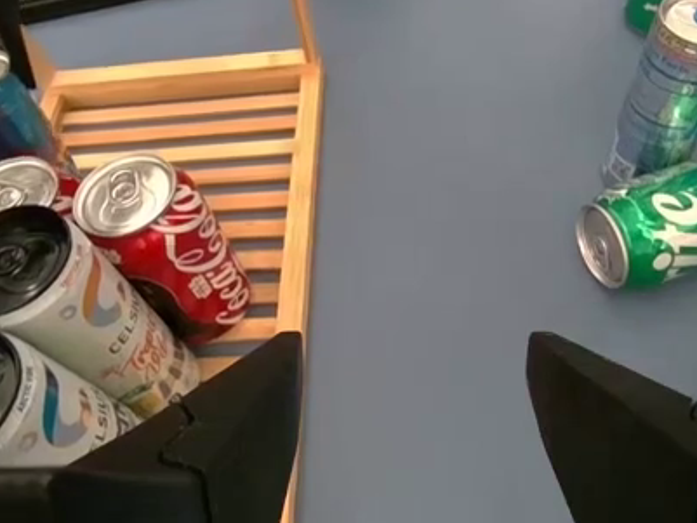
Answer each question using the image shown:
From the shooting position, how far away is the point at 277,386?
8.5cm

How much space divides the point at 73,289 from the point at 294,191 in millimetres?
210

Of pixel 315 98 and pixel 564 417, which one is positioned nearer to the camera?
pixel 564 417

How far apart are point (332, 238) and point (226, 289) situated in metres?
0.099

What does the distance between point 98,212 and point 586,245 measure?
298mm

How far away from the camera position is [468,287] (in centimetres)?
38.4

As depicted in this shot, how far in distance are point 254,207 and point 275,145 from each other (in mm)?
66

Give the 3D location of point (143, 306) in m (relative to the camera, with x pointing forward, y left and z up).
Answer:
(0.300, 0.108, -0.024)

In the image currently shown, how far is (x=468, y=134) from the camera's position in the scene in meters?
0.457

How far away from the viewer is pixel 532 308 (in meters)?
0.368

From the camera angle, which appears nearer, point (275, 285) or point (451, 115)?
point (275, 285)

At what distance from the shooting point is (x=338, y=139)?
475 mm

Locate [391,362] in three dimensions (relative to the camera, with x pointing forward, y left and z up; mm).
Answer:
(362, -28, -65)

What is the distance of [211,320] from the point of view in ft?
1.179

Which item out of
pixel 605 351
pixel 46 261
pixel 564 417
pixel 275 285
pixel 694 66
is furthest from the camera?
pixel 275 285

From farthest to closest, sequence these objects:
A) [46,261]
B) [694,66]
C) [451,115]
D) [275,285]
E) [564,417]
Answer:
[451,115] → [275,285] → [694,66] → [46,261] → [564,417]

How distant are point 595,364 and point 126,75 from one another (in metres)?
0.525

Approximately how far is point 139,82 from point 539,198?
36.4 centimetres

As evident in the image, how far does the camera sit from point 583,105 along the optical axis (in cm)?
45.7

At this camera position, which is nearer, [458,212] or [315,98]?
[458,212]

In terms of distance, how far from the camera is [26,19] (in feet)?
2.060

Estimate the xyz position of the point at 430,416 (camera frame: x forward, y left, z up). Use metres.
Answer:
(0.340, -0.050, -0.094)

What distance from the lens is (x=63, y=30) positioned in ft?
2.025
